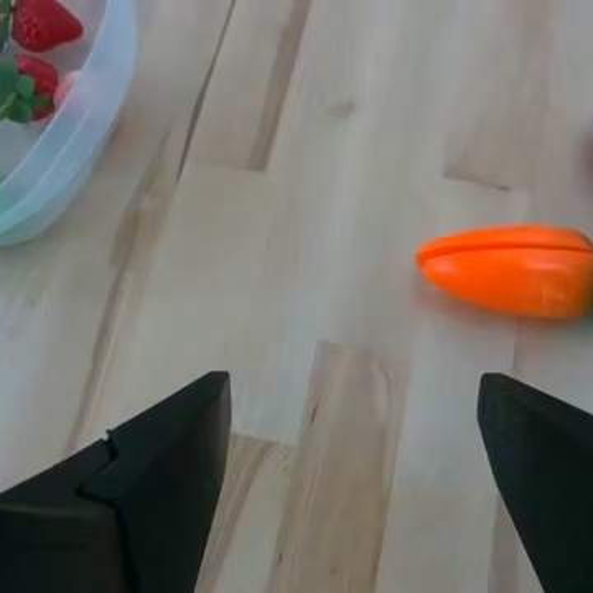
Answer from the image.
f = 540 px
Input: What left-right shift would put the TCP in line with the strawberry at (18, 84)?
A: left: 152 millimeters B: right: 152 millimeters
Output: A
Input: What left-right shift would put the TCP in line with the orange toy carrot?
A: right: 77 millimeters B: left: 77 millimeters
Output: A
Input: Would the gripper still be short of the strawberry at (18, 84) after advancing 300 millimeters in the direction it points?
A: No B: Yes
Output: A
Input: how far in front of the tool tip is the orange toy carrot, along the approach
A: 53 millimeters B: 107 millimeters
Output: B
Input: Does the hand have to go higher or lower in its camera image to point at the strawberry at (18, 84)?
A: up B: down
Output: A
